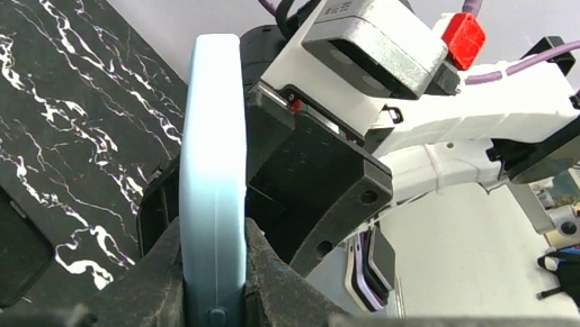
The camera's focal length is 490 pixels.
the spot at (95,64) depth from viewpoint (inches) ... 22.6
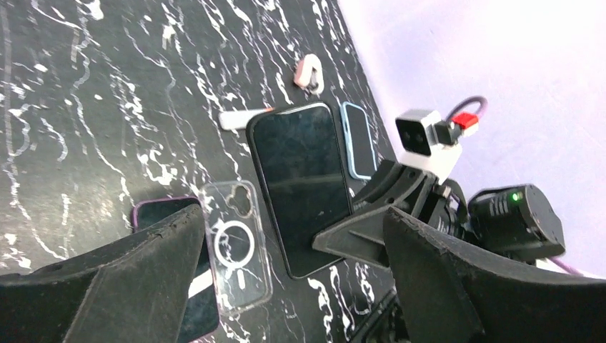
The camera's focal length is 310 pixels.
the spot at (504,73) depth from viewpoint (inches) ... 22.6
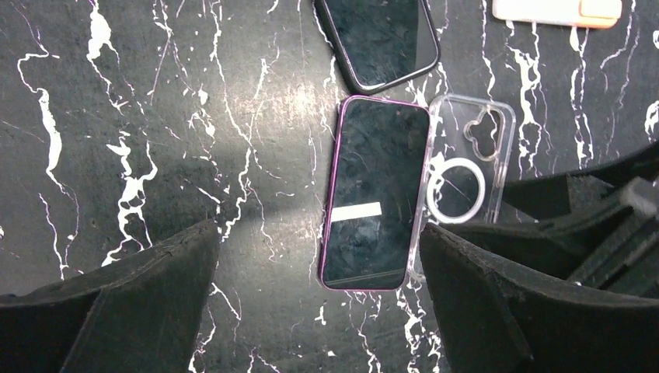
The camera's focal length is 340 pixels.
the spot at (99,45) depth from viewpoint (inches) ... 8.0
